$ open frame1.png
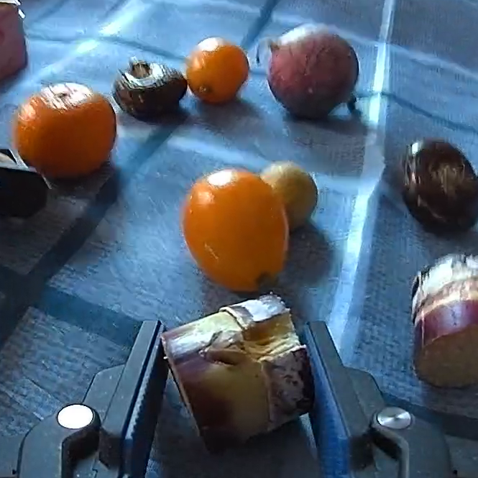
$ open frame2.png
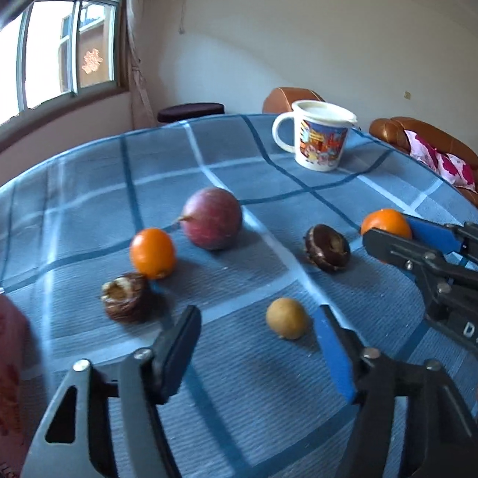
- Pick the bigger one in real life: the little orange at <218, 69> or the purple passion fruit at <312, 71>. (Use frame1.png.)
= purple passion fruit
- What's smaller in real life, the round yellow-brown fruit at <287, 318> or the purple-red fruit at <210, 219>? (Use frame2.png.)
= round yellow-brown fruit
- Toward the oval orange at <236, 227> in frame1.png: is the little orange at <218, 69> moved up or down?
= down
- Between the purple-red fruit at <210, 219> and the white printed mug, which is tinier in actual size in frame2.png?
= purple-red fruit
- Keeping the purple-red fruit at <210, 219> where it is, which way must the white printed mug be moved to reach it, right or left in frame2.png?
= left
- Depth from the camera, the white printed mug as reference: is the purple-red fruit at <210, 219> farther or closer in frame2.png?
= closer
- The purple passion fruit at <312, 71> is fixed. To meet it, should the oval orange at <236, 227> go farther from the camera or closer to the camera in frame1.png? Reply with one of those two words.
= farther
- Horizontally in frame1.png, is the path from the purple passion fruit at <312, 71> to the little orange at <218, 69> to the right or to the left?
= left
